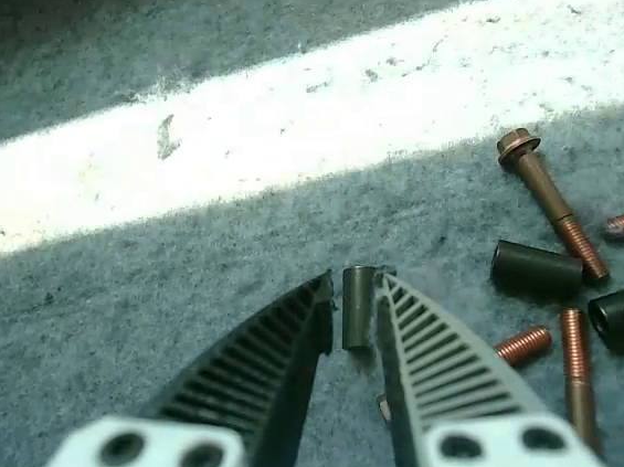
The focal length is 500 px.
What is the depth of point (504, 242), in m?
0.214
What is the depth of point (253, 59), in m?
0.288
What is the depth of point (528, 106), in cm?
24.8
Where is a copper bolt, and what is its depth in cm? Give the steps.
Pixel: (575, 348)
Opposite edges: (568, 310), (586, 443)
Apparent size = √((586 − 568)² + (443 − 310)²) = 134 px
Physical size ≈ 4.9 cm
Depth = focal length × physical size ÷ apparent size = 500 × 4.9 ÷ 134 = 18.3 cm
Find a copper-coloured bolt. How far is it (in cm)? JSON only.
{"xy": [517, 146], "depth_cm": 22.5}
